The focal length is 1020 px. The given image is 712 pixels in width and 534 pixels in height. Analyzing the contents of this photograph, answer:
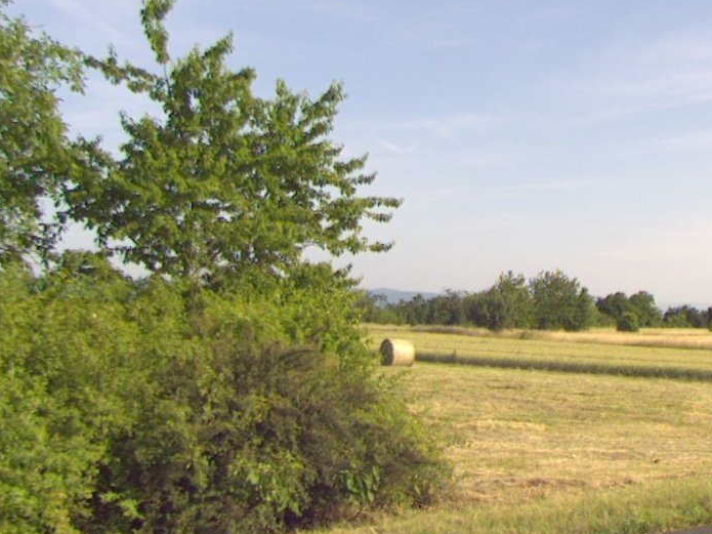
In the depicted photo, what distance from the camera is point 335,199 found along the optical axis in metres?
17.7

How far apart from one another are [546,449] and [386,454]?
31.5 ft

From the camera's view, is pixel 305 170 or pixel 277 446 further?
pixel 305 170

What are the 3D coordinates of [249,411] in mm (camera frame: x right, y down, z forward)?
(-921, 1233, 9094)

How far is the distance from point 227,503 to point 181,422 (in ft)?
2.48

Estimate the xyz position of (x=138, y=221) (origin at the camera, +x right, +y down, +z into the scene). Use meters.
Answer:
(-3.28, -0.63, 16.11)

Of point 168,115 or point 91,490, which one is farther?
point 168,115

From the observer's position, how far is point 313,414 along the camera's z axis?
30.6ft

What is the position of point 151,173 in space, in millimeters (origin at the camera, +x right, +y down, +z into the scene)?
(-3166, -1386, 16550)

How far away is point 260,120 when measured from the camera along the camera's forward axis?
18.4 meters

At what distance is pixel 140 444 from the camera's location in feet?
28.4

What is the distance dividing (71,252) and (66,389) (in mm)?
7302

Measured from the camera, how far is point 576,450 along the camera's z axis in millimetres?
18400

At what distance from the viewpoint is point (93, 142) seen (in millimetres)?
17159

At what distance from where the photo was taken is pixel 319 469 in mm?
9322

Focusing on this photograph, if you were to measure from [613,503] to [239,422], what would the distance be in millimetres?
3481

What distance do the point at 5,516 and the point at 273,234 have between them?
9.10 m

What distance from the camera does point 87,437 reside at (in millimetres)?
8591

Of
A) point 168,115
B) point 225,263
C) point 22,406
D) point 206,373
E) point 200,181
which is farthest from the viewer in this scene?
point 225,263

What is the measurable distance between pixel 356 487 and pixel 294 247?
10.1 metres

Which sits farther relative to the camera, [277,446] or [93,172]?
[93,172]

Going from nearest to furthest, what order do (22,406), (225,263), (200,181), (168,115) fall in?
1. (22,406)
2. (200,181)
3. (168,115)
4. (225,263)

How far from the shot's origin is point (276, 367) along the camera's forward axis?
10.4m
